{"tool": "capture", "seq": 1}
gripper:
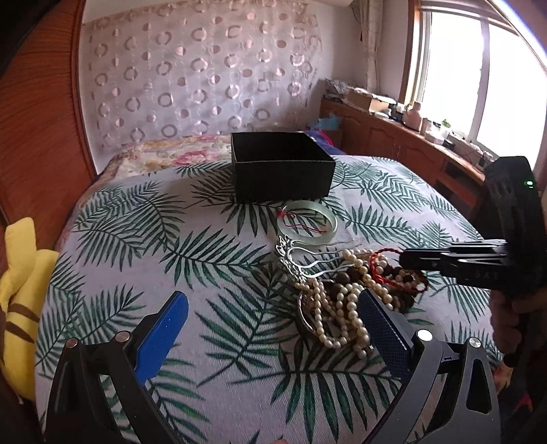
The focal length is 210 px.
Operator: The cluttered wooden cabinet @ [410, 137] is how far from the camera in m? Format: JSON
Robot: {"estimate_m": 1.12}
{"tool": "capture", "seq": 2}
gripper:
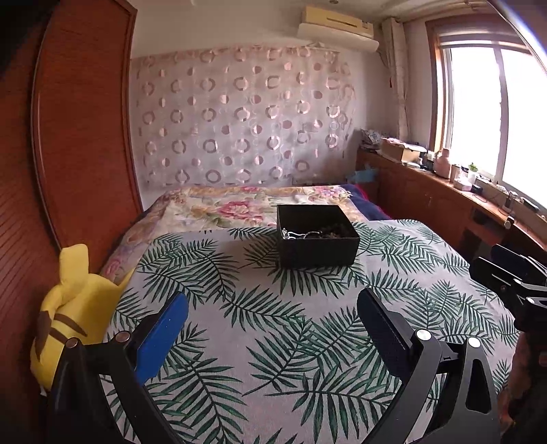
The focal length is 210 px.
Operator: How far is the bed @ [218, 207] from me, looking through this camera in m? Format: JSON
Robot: {"estimate_m": 1.26}
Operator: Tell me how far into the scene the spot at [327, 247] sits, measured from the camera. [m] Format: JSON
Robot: {"estimate_m": 0.32}
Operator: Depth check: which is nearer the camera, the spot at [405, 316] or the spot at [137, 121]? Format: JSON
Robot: {"estimate": "spot at [405, 316]"}
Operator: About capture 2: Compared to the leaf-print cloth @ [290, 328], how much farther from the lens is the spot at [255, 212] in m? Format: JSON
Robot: {"estimate_m": 0.93}
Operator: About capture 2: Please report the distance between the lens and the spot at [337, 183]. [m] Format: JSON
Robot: {"estimate_m": 2.28}
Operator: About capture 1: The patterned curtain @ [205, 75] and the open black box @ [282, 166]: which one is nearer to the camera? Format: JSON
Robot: {"estimate": "open black box"}
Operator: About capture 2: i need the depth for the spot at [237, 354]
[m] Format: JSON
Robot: {"estimate_m": 0.21}
